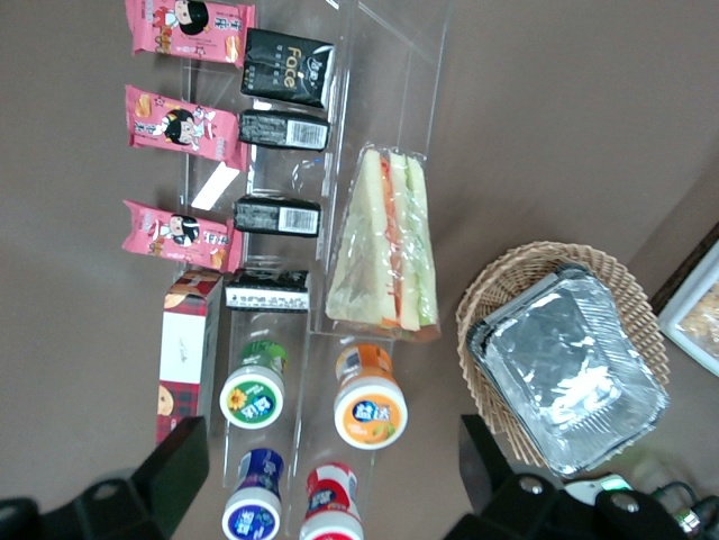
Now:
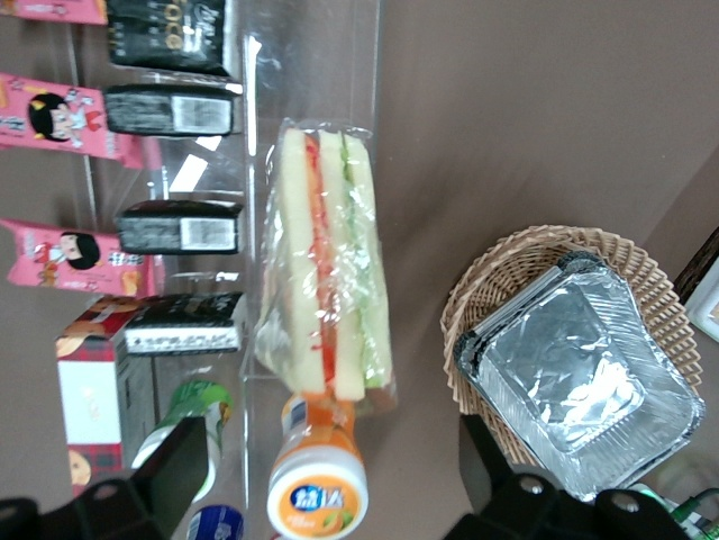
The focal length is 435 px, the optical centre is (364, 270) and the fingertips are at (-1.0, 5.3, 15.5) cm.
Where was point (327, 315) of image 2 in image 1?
[397, 274]
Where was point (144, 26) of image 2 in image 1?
[270, 70]
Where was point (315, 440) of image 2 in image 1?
[370, 373]
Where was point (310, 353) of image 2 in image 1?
[387, 296]
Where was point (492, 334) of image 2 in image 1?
[499, 324]
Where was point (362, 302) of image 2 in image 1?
[419, 269]
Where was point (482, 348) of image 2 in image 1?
[490, 333]
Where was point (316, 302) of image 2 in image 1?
[389, 265]
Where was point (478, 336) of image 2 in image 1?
[487, 325]
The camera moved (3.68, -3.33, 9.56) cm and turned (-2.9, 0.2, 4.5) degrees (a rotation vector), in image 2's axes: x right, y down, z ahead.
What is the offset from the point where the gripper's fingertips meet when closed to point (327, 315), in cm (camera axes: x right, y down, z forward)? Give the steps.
Same point in image 1: (397, 274)
Lens distortion: small
Corrected for the turn = (397, 274) rotated by (2.9, -0.2, -4.5) degrees = (395, 249)
Disparity in x = 395 - 327 = 68 px
Pixels from centre = 395 - 364 = 31 px
Depth = (focal length * move right - pixels from centre * move ahead) / disparity = (435 * 3.68 - 31 * 9.56) / 68 = (1600.8 - 296.36) / 68 = 1304.44 / 68 = 19.2 cm
Right of the camera = (x - centre x) * depth / focal length = (327 - 364) * 19.2 / 435 = -1.6 cm
Down from the camera = (y - centre y) * depth / focal length = (315 - 270) * 19.2 / 435 = 2.0 cm
From the fingertips = (right, down, depth) - fingertips = (-1.6, 2.0, 19.2) - (-1.0, 5.3, 15.5) = (-0.6, -3.3, 3.7) cm
Would closing now pinch that exact spot? no
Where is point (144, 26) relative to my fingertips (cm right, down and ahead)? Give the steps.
Same point in image 1: (270, 70)
Lens distortion: small
Corrected for the turn = (270, 70) rotated by (2.9, -0.2, -4.5) degrees = (249, 51)
Disparity in x = 249 - 144 = 105 px
Pixels from centre = 249 - 364 = -115 px
Depth = (focal length * move right - pixels from centre * move ahead) / disparity = (435 * 3.68 - (-115) * 9.56) / 105 = (1600.8 - (-1099.4)) / 105 = 2700.2 / 105 = 25.7 cm
Right of the camera ~ -13.2 cm
Down from the camera ~ -14.6 cm
From the fingertips = (right, down, depth) - fingertips = (-13.2, -14.6, 25.7) - (-1.0, 5.3, 15.5) = (-12.2, -19.9, 10.2) cm
Would closing now pinch that exact spot? no
